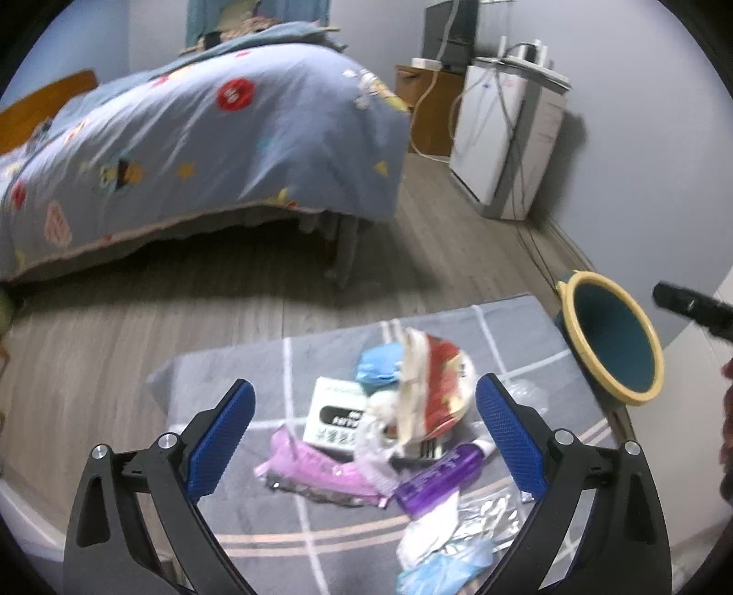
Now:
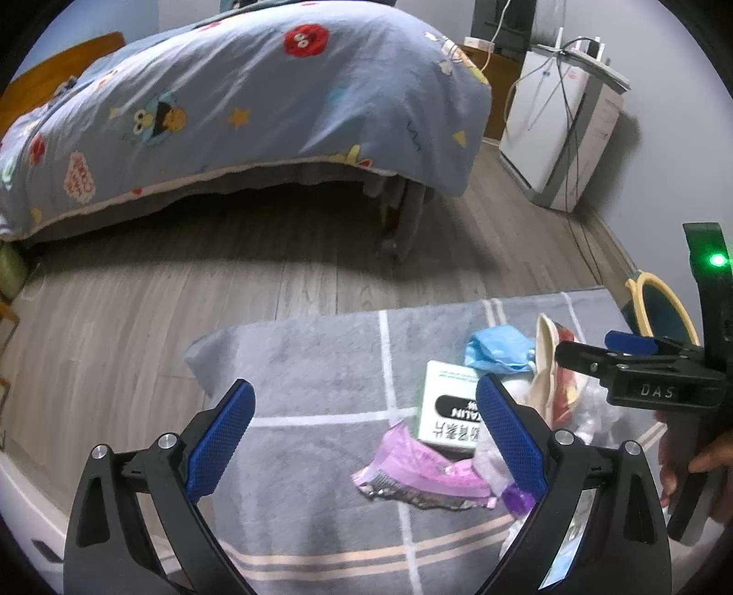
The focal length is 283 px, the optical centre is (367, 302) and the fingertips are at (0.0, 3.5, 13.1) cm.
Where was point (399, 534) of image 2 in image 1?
[298, 523]
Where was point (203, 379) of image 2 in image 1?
[160, 400]
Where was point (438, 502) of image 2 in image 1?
[326, 497]
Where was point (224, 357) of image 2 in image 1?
[171, 380]
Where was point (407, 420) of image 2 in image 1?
[302, 427]
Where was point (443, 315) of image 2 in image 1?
[340, 338]
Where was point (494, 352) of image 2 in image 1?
[365, 366]
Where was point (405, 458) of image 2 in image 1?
[292, 457]
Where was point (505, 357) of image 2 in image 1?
[374, 370]
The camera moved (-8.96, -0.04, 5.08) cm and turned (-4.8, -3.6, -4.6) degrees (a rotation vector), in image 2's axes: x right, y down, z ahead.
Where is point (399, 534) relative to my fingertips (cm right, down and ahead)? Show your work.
In image 1: (298, 523)
Lens distortion: too large to triangulate
Depth by eye ≈ 16.1 cm
Right of the camera ≈ 2.5 cm
Down from the camera ≈ 17.9 cm
Offset = (right, down, depth) - fingertips = (2.5, 17.9, 16.1) - (0.0, 3.5, 13.1) = (2.5, 14.4, 3.0) cm
Is that point where the fingertips would close? no
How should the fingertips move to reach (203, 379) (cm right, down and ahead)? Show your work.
In image 1: (160, 400)
Lens distortion: too large to triangulate
Depth by eye ≈ 25.3 cm
Right of the camera ≈ -17.2 cm
Down from the camera ≈ 8.1 cm
Offset = (right, down, depth) - fingertips = (-17.2, 8.1, 25.3) - (0.0, 3.5, 13.1) = (-17.2, 4.6, 12.2) cm
Is that point where the fingertips would close? no
